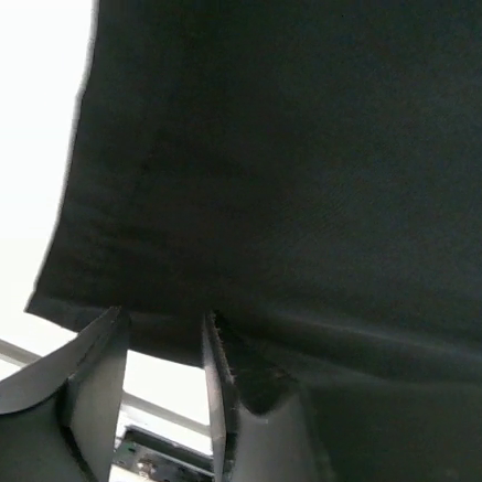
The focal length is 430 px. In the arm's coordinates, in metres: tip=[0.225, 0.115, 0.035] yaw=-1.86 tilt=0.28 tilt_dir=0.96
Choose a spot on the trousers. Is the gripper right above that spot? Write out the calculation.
Trousers: pixel (298, 165)
Going straight down, the gripper lands at: (174, 290)
Error right in the image ≈ 0.034 m
Error up in the image ≈ 0.055 m
Image right, in the arm's axes = (cos(yaw), sin(yaw)) = (cos(-1.86), sin(-1.86)) = (-0.285, -0.958)
Image up, in the arm's axes = (-sin(yaw), cos(yaw)) = (0.958, -0.285)
Move = error right * image right + error up * image up = 0.034 * (-0.285, -0.958) + 0.055 * (0.958, -0.285) = (0.043, -0.048) m
Target = tip + move = (0.225, 0.115) + (0.043, -0.048) = (0.268, 0.067) m
Distance to move = sqrt(0.043^2 + (-0.048)^2) = 0.064 m
Lined up (within 0.02 m)? 0.064 >= 0.02, so no
